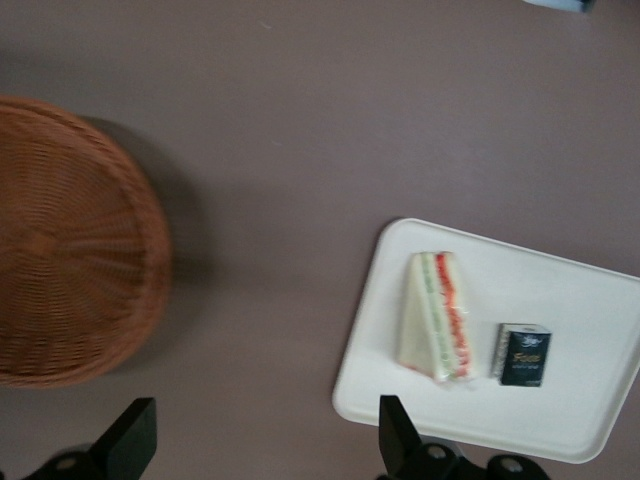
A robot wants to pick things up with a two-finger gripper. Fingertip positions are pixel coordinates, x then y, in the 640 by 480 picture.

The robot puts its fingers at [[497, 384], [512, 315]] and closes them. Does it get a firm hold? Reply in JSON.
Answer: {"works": true}

